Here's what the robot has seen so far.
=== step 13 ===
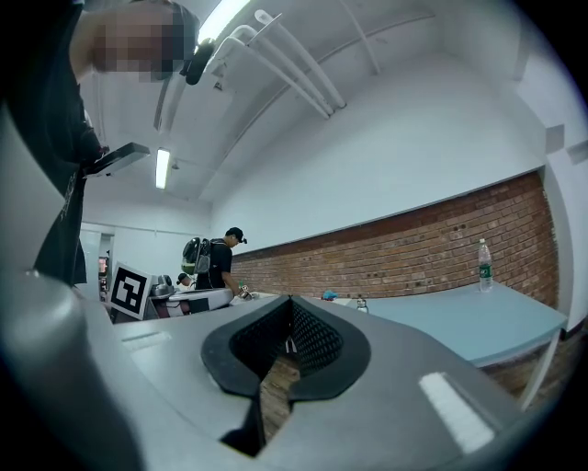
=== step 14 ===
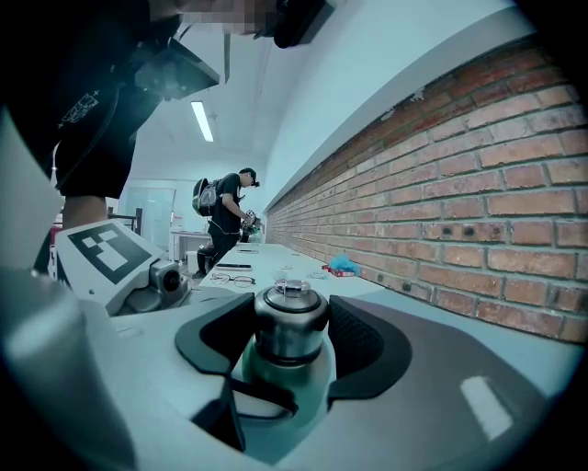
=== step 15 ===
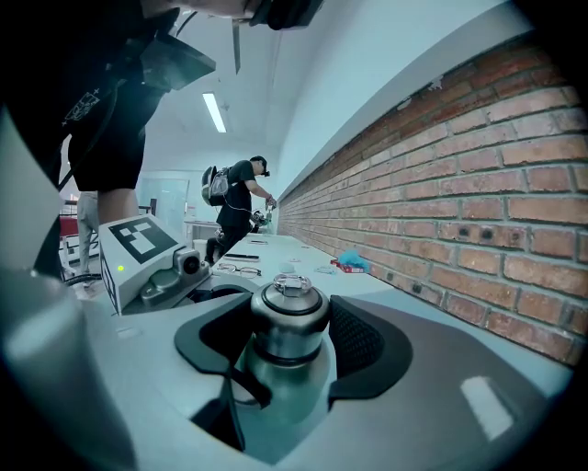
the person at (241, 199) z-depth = 4.0 feet
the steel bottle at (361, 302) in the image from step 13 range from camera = 2.3 feet
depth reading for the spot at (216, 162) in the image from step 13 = 7.6 feet
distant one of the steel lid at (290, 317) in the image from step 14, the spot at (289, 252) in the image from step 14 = The spot at (289, 252) in the image from step 14
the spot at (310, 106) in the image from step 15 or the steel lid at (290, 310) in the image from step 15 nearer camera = The steel lid at (290, 310) in the image from step 15
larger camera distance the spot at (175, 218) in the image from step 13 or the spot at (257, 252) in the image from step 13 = The spot at (175, 218) in the image from step 13
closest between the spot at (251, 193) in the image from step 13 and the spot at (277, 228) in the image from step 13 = The spot at (277, 228) in the image from step 13
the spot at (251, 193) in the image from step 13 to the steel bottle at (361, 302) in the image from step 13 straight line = 7.1 feet
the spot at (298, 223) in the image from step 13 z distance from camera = 4.9 feet
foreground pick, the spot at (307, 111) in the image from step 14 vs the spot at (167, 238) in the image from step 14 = The spot at (307, 111) in the image from step 14
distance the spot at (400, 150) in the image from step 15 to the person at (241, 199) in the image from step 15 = 4.0 feet
